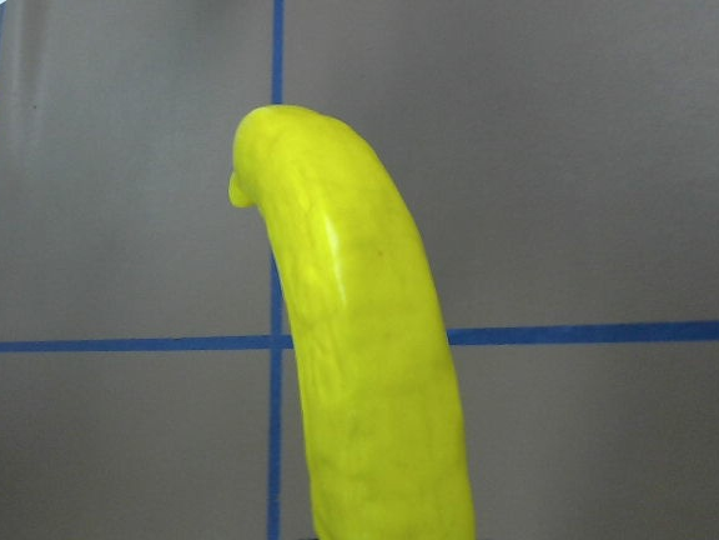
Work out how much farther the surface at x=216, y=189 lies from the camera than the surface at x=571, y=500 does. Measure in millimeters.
149

